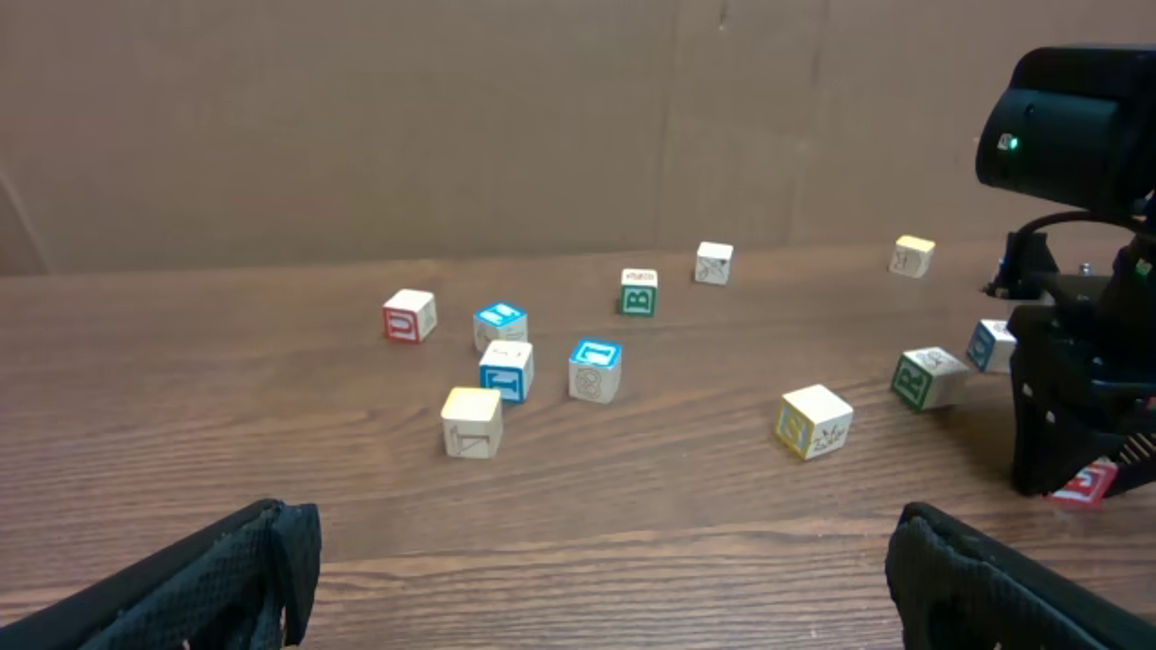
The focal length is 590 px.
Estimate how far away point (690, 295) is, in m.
0.545
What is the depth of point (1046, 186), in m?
0.274
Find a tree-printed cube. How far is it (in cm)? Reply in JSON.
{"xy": [929, 380], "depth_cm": 38.5}
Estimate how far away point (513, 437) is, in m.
0.368
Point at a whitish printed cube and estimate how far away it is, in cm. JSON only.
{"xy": [813, 423], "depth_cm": 33.8}
